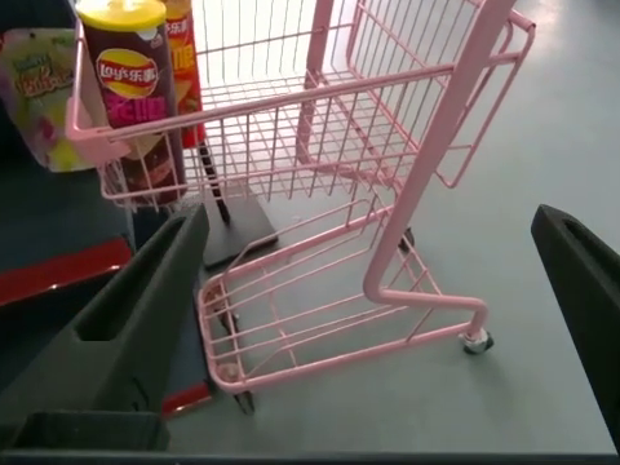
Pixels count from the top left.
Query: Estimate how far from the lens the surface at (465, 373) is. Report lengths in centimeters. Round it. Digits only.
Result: 100
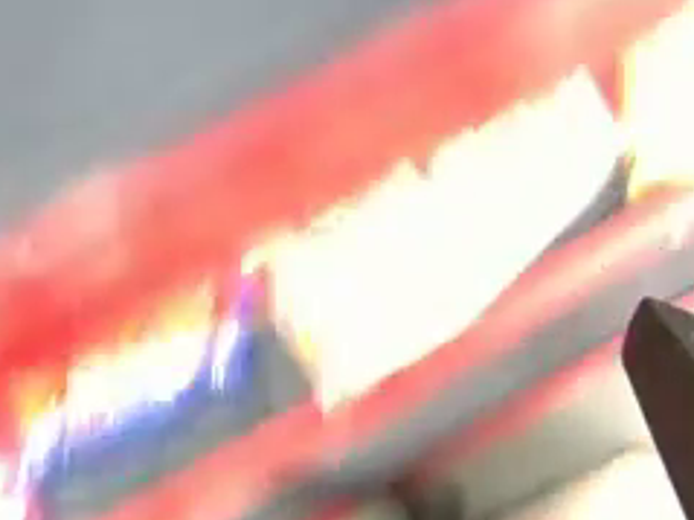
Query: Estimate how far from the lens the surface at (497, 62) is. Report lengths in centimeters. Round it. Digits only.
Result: 25
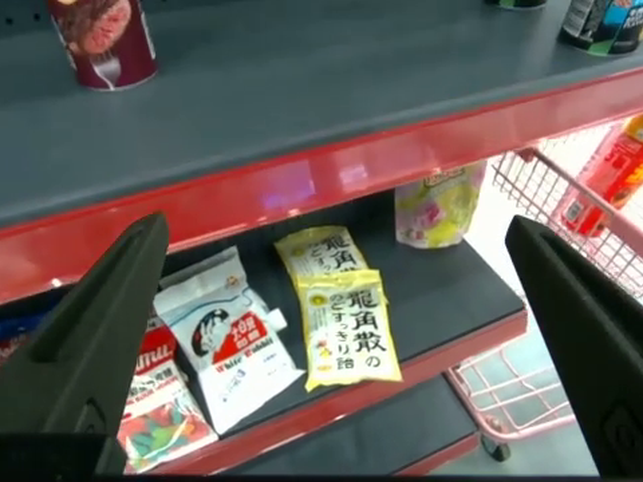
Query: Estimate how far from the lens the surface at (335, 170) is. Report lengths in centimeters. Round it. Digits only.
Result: 30
